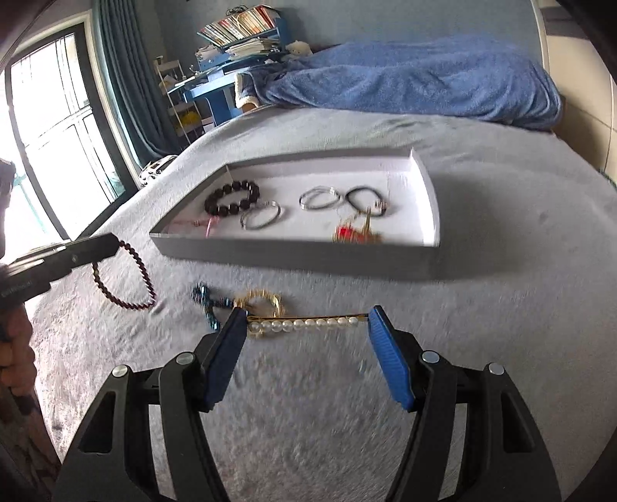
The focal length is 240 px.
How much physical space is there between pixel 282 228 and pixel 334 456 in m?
0.206

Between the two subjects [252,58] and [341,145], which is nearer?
[341,145]

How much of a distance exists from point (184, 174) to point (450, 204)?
52.0 centimetres

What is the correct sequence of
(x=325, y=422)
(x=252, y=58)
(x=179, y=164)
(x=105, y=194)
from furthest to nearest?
1. (x=105, y=194)
2. (x=252, y=58)
3. (x=179, y=164)
4. (x=325, y=422)

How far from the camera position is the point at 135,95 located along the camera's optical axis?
119.5 cm

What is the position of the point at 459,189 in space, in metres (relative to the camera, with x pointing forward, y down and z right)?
(0.247, -0.081, 0.195)

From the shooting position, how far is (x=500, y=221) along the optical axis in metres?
0.191

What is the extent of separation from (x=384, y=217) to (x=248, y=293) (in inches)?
5.70

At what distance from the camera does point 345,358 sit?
13.4 centimetres

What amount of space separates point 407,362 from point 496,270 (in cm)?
15.0

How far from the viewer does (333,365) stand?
132 millimetres

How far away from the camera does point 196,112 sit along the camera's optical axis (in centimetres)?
177.8

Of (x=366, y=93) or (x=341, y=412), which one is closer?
(x=341, y=412)

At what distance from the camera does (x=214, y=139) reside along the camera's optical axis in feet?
2.033

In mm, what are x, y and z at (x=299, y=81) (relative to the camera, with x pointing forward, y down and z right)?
(797, -709, -26)

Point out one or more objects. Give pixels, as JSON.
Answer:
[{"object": "dark red bead bracelet", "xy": [125, 276]}]

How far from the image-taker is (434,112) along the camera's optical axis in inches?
24.55

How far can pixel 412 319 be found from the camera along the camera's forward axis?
14.3cm
